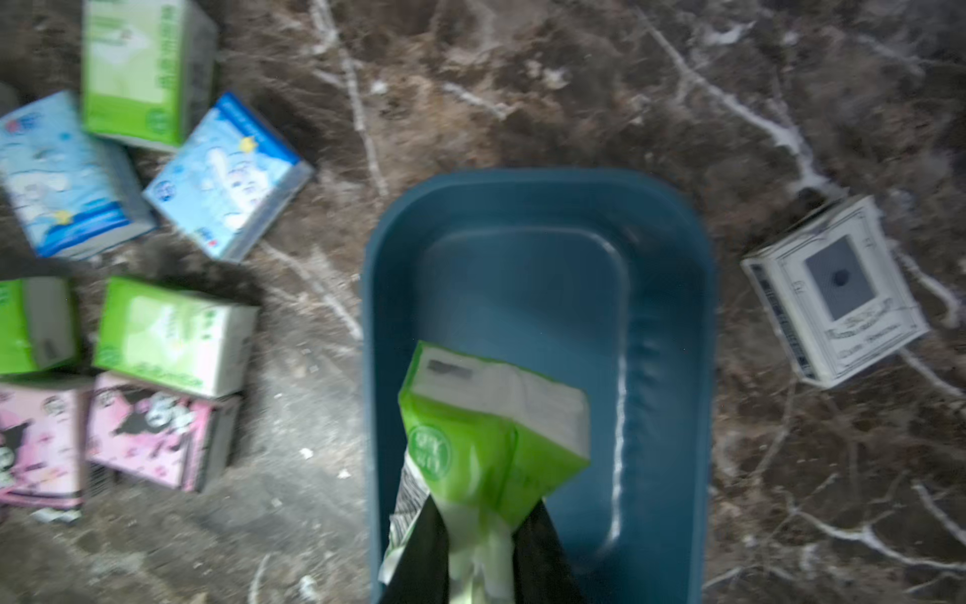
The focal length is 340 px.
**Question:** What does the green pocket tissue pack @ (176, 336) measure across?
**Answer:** roughly 5.5 cm

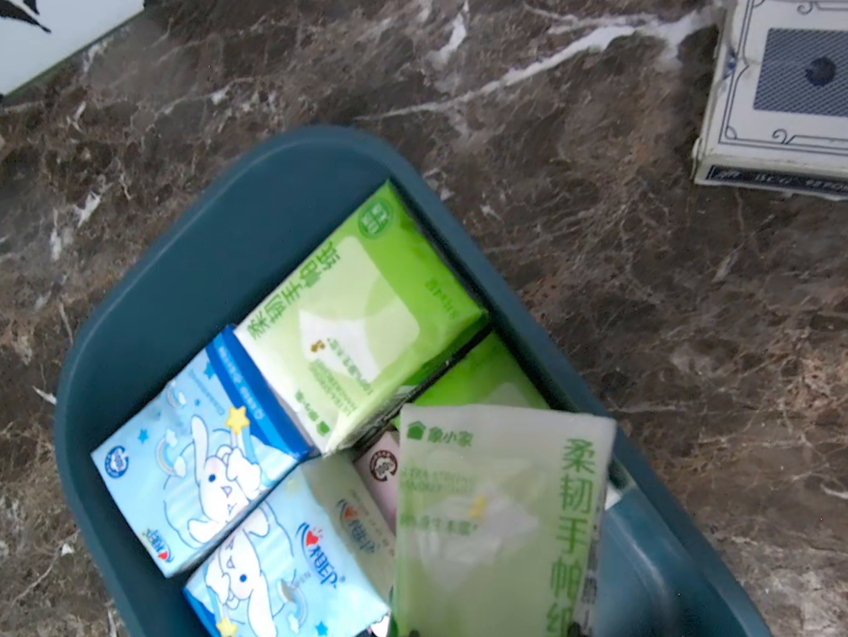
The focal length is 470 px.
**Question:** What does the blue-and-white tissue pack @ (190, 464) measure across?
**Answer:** roughly 7.1 cm

